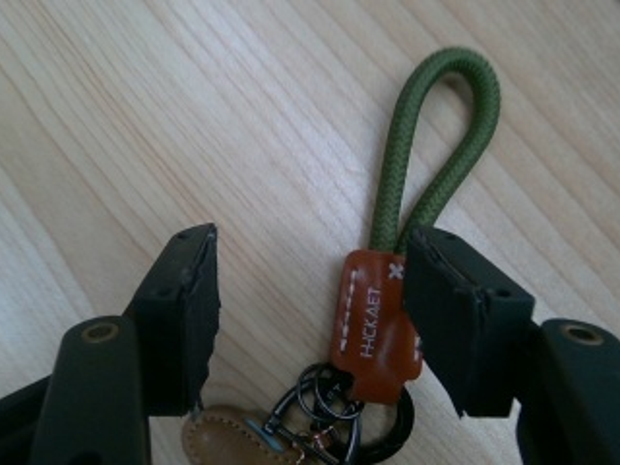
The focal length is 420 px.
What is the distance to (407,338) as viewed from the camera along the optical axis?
0.367 feet

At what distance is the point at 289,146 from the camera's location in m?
0.129

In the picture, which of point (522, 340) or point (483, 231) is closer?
point (522, 340)

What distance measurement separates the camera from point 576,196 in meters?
0.134

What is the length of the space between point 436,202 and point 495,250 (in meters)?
0.024

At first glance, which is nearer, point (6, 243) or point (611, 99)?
point (6, 243)

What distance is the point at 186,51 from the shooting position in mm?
130

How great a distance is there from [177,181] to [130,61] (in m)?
0.042

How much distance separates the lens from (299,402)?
0.114 metres

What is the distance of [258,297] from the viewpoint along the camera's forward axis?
123mm

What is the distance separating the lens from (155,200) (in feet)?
0.406

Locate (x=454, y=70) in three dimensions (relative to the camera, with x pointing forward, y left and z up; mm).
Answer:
(127, -42, 47)

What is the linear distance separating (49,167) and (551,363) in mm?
134

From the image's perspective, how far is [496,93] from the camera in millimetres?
128

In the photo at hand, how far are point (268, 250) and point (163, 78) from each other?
0.208 ft

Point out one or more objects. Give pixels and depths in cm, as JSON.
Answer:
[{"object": "orange leather tag", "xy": [371, 328], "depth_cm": 11.1}, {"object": "wooden table", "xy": [41, 146], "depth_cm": 12.3}]

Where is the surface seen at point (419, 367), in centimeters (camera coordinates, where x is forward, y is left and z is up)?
(11.4, -2.9, -3.6)

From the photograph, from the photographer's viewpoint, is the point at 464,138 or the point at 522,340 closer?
the point at 522,340
